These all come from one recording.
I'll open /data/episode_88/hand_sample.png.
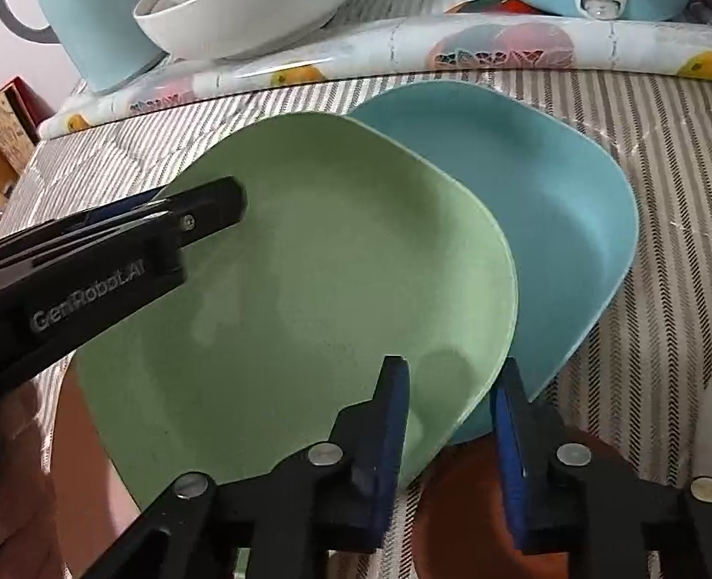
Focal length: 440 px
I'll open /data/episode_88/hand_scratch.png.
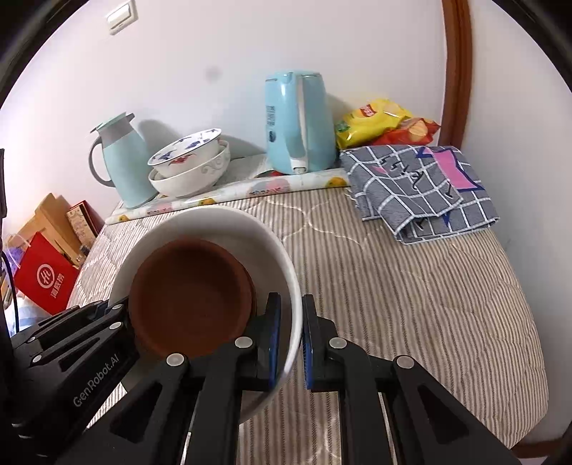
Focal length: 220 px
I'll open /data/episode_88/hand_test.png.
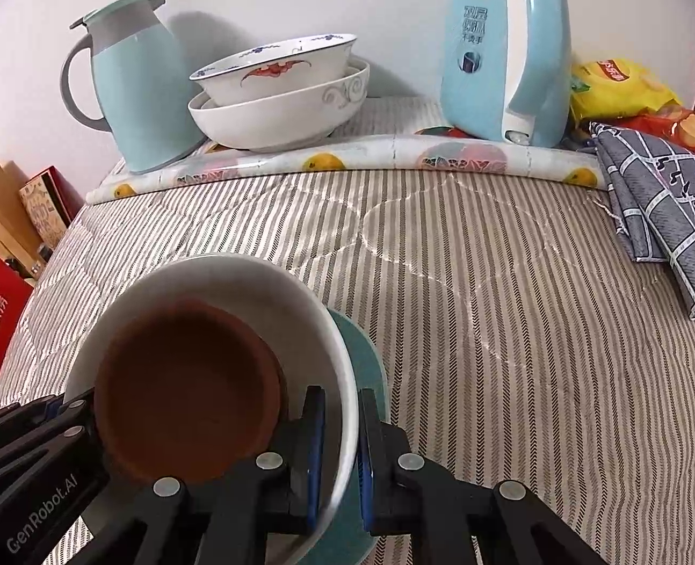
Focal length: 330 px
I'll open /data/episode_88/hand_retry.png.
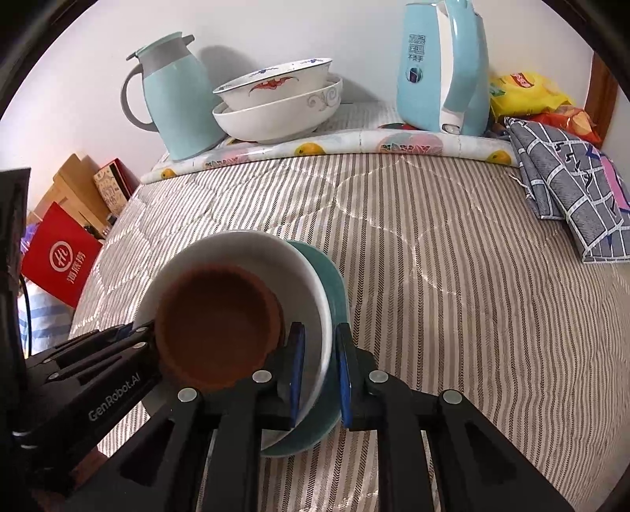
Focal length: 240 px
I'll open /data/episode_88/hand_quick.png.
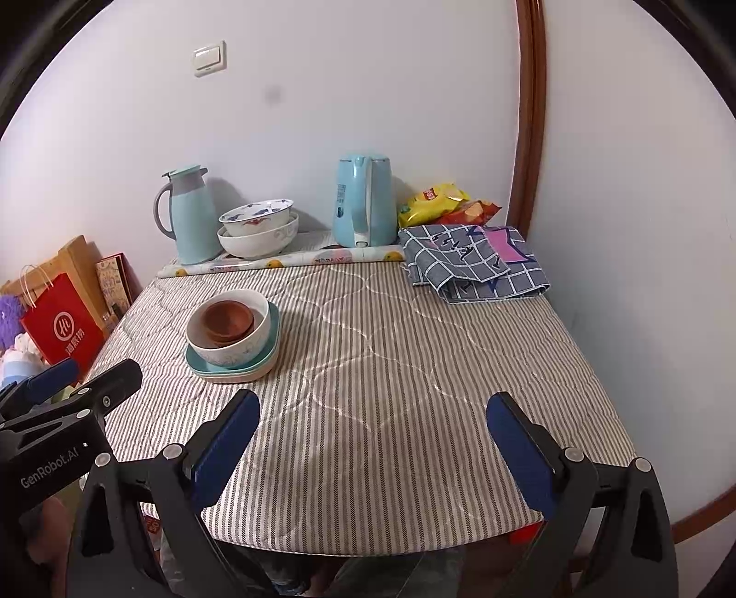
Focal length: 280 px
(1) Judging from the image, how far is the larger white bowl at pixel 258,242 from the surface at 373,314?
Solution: about 0.290 metres
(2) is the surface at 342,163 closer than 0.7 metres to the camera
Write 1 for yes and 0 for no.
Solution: 1
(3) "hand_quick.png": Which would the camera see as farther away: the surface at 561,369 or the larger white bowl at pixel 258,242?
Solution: the larger white bowl at pixel 258,242
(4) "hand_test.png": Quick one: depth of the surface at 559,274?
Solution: about 0.205 metres
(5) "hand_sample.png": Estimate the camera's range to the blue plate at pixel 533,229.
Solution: about 0.165 metres
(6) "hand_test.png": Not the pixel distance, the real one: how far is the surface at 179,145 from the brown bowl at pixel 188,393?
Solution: about 0.356 metres
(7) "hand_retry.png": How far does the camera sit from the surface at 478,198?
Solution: about 0.212 metres
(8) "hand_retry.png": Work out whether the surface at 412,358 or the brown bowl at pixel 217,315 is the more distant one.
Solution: the surface at 412,358
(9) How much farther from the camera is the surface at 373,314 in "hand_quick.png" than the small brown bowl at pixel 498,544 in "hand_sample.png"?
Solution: 0.330 metres
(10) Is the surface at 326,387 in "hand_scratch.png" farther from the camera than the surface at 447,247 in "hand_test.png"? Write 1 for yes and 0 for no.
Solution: 0
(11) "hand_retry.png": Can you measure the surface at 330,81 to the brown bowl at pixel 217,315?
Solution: about 0.345 metres
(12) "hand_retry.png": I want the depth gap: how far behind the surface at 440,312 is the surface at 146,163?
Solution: about 0.356 metres
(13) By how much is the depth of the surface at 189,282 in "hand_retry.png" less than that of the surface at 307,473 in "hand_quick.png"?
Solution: 0.135 metres
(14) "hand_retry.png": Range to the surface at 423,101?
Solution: about 0.239 metres
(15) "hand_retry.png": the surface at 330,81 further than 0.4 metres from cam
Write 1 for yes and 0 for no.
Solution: 0
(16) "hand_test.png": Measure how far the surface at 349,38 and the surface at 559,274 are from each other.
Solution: about 0.311 metres
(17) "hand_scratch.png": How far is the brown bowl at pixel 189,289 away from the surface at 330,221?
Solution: about 0.264 metres
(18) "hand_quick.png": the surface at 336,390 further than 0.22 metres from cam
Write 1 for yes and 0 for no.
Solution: 1
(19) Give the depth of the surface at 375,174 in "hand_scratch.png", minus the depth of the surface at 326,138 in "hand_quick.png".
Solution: -0.281 metres
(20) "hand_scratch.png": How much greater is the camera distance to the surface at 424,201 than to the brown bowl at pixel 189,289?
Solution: about 0.183 metres
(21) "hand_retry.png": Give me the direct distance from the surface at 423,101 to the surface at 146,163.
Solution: about 0.699 metres
